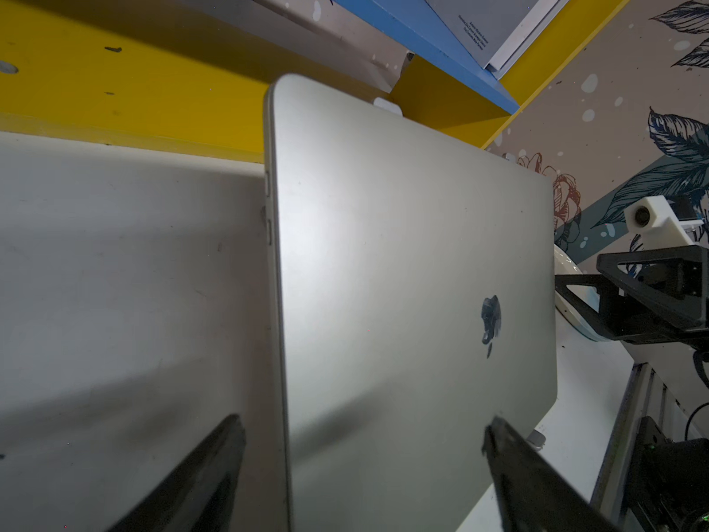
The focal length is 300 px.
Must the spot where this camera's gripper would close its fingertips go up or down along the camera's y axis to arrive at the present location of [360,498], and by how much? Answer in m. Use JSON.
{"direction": "down", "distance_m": 0.039}

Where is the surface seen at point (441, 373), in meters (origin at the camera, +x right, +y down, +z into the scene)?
(0.046, 0.053, 0.157)

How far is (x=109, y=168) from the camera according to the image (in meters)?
0.193

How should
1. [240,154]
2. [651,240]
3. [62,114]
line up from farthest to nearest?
1. [651,240]
2. [240,154]
3. [62,114]

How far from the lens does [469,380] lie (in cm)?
17.8

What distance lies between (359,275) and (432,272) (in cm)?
4.9

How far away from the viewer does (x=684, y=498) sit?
0.305 metres

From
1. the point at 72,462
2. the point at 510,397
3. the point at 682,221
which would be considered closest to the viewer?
the point at 72,462

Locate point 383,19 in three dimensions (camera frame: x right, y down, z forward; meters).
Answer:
(0.021, -0.163, 0.206)

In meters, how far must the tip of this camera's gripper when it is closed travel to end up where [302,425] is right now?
0.023

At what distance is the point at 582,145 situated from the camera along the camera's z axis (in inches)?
24.78

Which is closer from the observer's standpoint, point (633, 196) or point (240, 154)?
point (240, 154)

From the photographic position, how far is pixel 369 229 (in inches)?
4.76

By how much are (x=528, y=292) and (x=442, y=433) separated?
145 mm

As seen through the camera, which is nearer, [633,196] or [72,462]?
[72,462]

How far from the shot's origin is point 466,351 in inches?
6.90

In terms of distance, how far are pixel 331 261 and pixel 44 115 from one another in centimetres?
19.9

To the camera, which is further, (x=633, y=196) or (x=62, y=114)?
(x=633, y=196)

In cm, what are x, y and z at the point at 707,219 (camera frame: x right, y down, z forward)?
(63.3, -7.8, 50.3)

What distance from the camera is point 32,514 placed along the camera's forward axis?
11.2 centimetres

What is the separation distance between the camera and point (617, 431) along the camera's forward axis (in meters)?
0.368

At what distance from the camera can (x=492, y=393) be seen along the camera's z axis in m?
0.202

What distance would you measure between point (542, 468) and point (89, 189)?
0.801 ft

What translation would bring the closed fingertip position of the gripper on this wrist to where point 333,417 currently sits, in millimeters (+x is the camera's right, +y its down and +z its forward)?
(-12, 4, 15)

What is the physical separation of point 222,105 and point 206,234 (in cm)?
13.0

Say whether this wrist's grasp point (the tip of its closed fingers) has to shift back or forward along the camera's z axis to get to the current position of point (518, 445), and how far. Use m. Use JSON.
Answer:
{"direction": "back", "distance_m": 0.017}

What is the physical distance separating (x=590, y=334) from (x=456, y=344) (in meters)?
0.449
